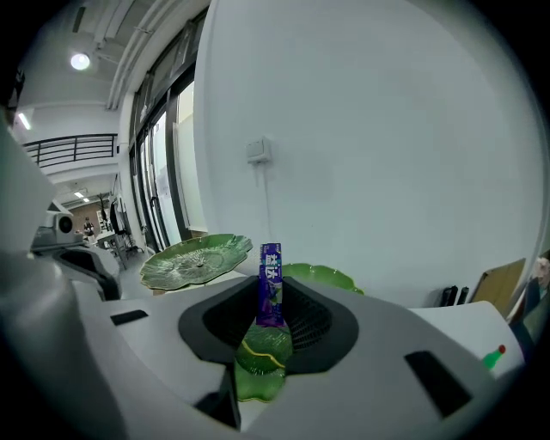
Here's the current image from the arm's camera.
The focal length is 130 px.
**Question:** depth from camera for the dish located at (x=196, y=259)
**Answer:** It's roughly 0.195 m from the lens.

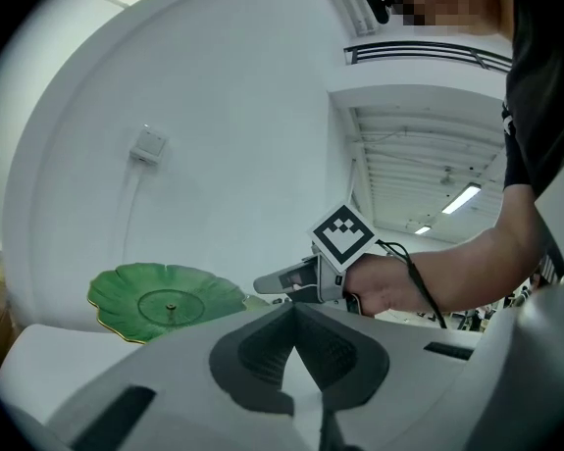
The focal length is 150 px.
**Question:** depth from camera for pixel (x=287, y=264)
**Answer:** It's roughly 0.985 m from the lens.

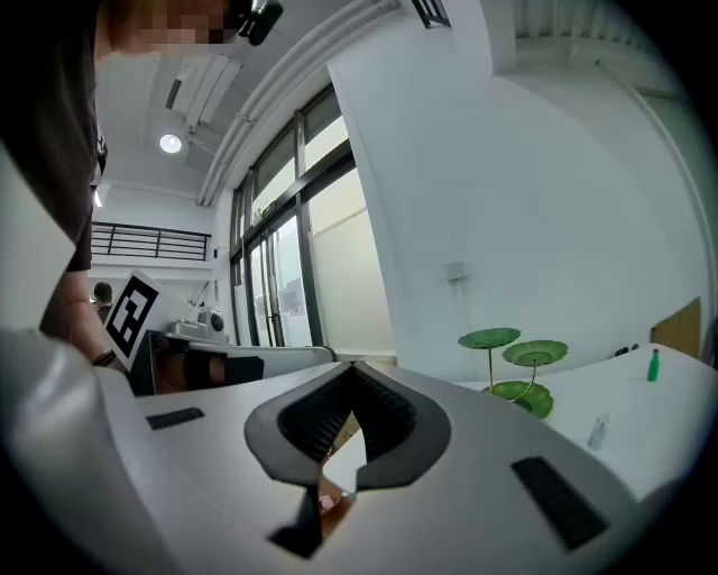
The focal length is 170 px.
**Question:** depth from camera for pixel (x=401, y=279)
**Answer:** It's roughly 0.893 m from the lens.

